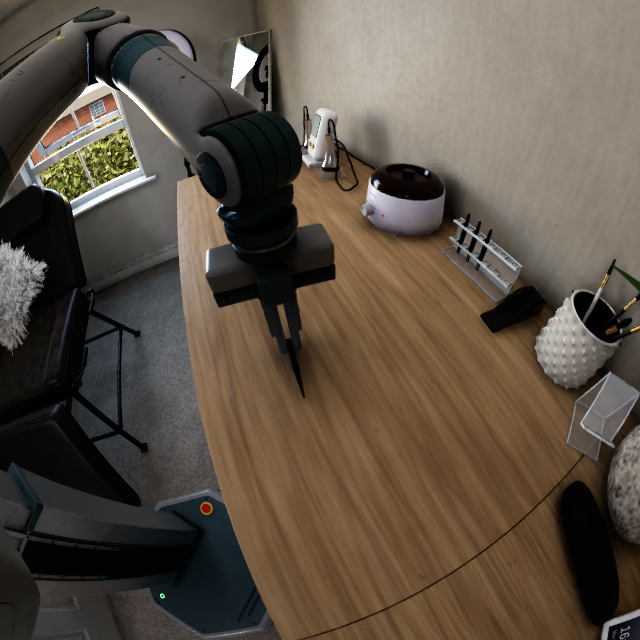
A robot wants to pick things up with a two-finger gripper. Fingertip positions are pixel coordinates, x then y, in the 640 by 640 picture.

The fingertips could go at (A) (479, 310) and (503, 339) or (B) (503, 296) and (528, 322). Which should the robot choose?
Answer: B

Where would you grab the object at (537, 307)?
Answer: [[505, 296], [525, 321]]

